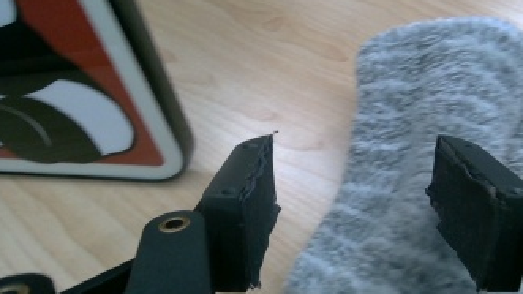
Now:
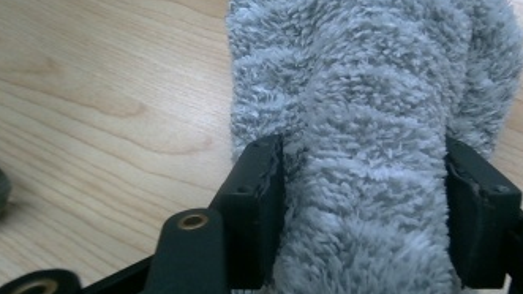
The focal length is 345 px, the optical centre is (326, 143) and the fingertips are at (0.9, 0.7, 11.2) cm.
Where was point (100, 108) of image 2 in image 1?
[245, 112]
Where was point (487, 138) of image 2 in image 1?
out of view
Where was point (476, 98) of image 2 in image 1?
out of view
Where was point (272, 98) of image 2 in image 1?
[386, 112]
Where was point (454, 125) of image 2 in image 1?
[511, 142]
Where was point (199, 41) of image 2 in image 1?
[316, 74]
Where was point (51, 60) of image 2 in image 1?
[212, 77]
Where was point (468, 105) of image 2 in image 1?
[521, 129]
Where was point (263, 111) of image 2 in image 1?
[378, 119]
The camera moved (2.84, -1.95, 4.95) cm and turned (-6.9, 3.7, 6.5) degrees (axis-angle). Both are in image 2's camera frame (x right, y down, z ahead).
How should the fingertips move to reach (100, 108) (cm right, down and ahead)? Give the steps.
In image 1: (245, 112)
Lens distortion: small
Without the rotation = (245, 112) rotated by (6.9, -3.7, -6.5) degrees = (214, 80)
Disparity in x = 214 - 100 = 114 px
Pixels from centre = 214 - 326 = -112 px
Depth = (focal length * move right - pixels from centre * move ahead) / disparity = (345 * 2.84 - (-112) * 4.95) / 114 = (979.8 - (-554.4)) / 114 = 1534.2 / 114 = 13.5 cm
Right of the camera = (x - centre x) * depth / focal length = (100 - 326) * 13.5 / 345 = -8.8 cm
Down from the camera = (y - centre y) * depth / focal length = (108 - 143) * 13.5 / 345 = -1.4 cm
From the fingertips = (right, down, depth) - fingertips = (-8.8, -1.4, 13.5) - (0.9, 0.7, 11.2) = (-9.7, -2.1, 2.3) cm
If I closed now, would that point be between the fingertips? no
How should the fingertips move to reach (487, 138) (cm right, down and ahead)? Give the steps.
In image 1: out of view, so can't triangulate
Depth by eye ≈ 10.4 cm
Right of the camera = (x - centre x) * depth / focal length = (487 - 326) * 10.4 / 345 = 4.9 cm
Down from the camera = (y - centre y) * depth / focal length = (138 - 143) * 10.4 / 345 = -0.2 cm
From the fingertips = (right, down, depth) - fingertips = (4.9, -0.2, 10.4) - (0.9, 0.7, 11.2) = (4.0, -0.9, -0.8) cm
If I closed now, would that point be between the fingertips? maybe
